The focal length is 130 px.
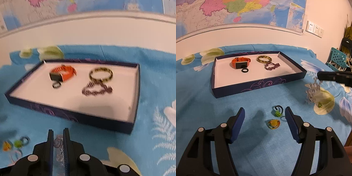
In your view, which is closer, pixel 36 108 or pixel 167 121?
pixel 167 121

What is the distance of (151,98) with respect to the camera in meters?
0.249

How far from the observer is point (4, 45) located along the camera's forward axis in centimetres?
56.0

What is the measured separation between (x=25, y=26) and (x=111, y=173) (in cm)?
56.0

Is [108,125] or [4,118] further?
[4,118]

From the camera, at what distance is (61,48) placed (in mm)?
447

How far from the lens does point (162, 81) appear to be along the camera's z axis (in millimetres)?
290

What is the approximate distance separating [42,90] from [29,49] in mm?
304

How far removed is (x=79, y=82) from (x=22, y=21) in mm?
376

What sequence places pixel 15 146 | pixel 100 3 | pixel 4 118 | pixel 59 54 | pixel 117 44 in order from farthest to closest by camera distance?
pixel 59 54 > pixel 117 44 > pixel 100 3 > pixel 4 118 > pixel 15 146

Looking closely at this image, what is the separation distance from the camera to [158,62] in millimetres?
336

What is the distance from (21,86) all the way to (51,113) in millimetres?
149

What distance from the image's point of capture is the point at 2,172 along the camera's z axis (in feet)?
0.166

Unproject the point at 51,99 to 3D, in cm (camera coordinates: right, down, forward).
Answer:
(-8.0, 2.5, 28.1)

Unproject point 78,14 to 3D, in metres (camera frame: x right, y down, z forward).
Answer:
(-0.017, -0.233, 0.365)

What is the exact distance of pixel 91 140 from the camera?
0.193 m

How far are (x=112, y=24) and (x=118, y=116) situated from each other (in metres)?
0.271

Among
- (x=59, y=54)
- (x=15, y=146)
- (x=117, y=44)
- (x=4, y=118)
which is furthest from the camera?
(x=59, y=54)

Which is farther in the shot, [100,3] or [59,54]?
[59,54]

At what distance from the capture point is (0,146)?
0.185 meters

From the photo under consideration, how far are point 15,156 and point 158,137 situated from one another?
9.53 inches

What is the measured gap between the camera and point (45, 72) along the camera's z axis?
1.267 ft

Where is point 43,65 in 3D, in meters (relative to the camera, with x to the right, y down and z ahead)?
(-0.142, -0.076, 0.403)
